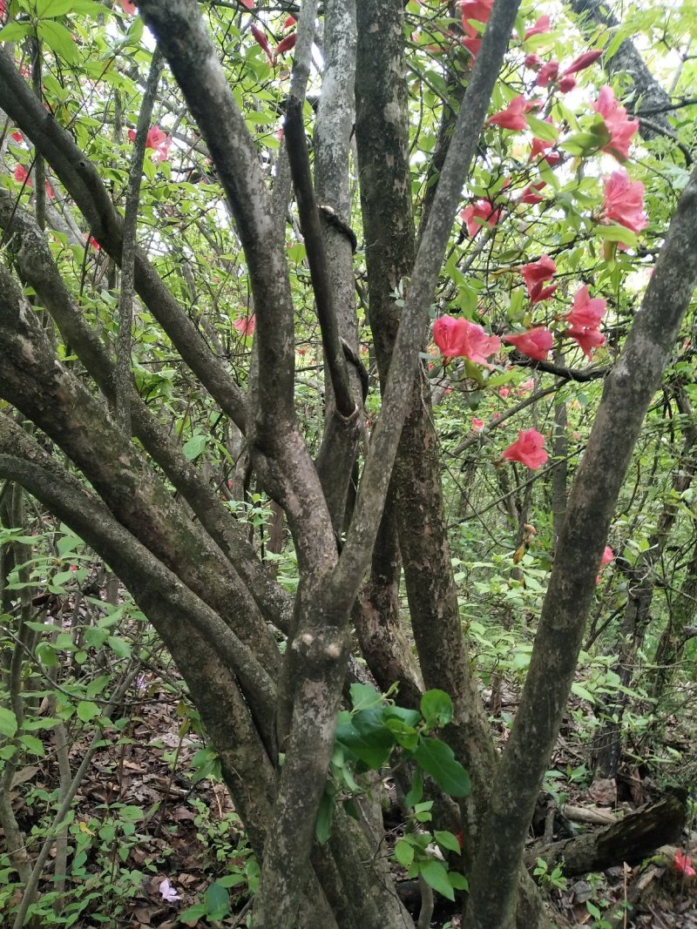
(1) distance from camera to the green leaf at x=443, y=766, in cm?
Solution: 79.6 centimeters.
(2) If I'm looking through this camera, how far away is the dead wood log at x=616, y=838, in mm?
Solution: 1658 millimeters.
